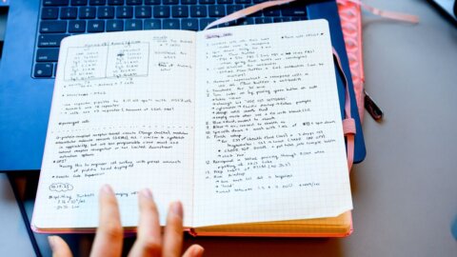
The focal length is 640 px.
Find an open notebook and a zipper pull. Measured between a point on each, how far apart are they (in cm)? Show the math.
Open notebook: at (198, 131), depth: about 60.5 cm
Zipper pull: at (372, 108), depth: about 66.8 cm
Offset in the image plane: about 18.1 cm
Depth offset = 66.8 - 60.5 = 6.3 cm
Distance = sqrt(offset in the image plane^2 + depth offset^2) = sqrt(18.1^2 + 6.3^2) = 19.2 cm
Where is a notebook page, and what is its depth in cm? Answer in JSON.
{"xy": [268, 125], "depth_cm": 60.4}
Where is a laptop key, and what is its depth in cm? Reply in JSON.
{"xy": [50, 40], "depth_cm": 66.0}
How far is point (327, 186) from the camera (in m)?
0.582
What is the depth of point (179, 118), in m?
0.607
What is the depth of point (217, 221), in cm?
57.1
